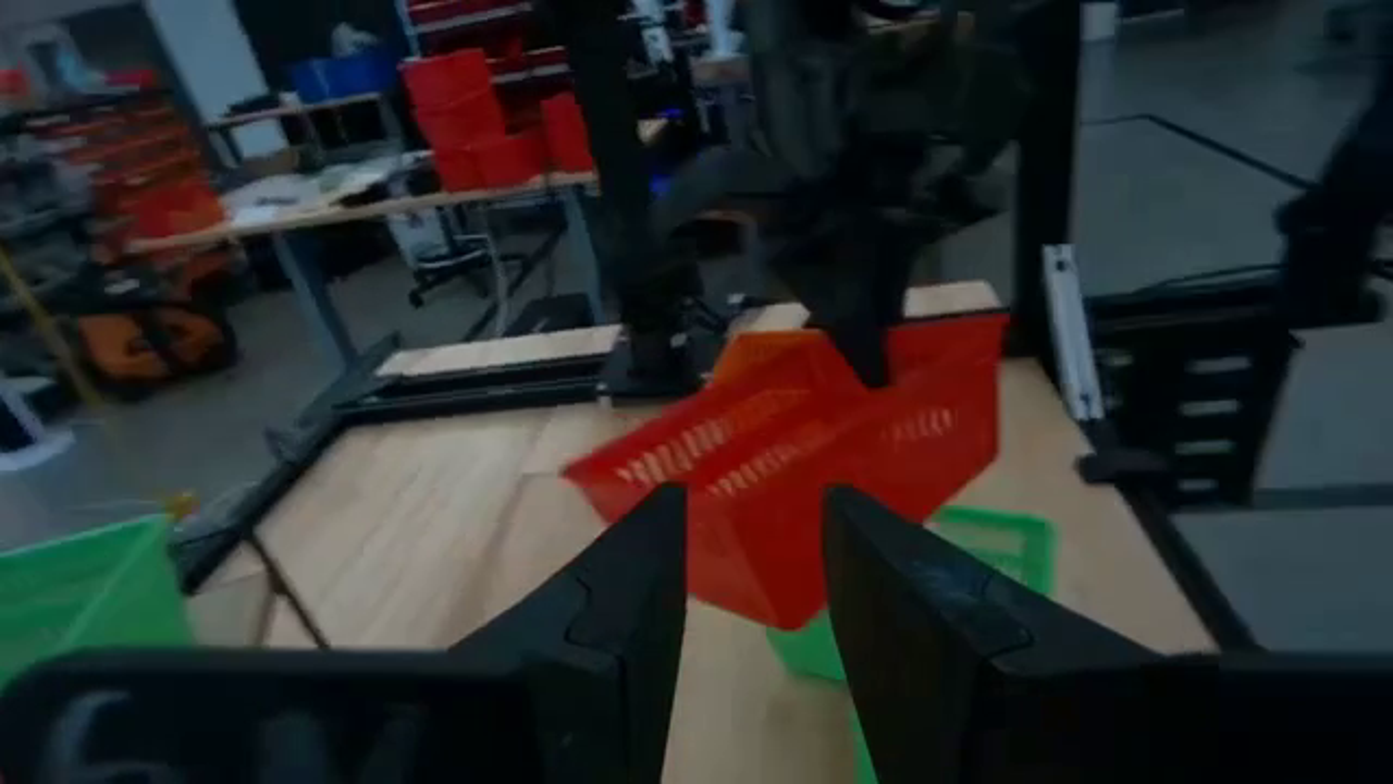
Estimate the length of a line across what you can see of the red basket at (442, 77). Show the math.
Actual size ≈ 24.3 cm
Edges: (408, 89), (488, 71)
Size in pixels = sqrt((488 - 408)^2 + (89 - 71)^2) = 82 px
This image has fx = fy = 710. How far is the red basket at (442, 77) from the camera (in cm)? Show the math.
Distance from the camera = focal length * actual size / size in pixels = 710 * 24.3 / 82 = 210.4 cm
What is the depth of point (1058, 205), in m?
0.597
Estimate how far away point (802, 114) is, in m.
0.303
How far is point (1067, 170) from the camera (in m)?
0.581
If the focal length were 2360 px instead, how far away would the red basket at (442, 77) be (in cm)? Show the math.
Distance from the camera = focal length * actual size / size in pixels = 2360 * 24.3 / 82 = 699.4 cm
